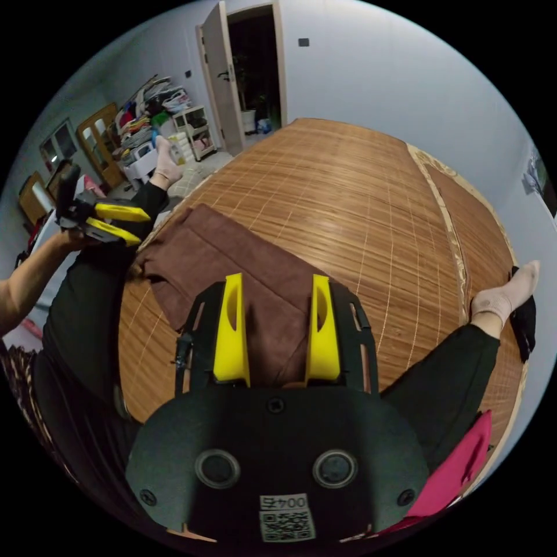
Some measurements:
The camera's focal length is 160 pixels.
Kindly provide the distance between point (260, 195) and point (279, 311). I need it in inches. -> Roughly 12.9 inches in a straight line.
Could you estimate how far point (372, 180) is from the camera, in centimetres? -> Its depth is about 43.1 centimetres.
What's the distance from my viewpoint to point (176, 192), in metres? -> 0.544 metres.
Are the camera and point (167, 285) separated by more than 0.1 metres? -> Yes
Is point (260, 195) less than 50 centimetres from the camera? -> Yes
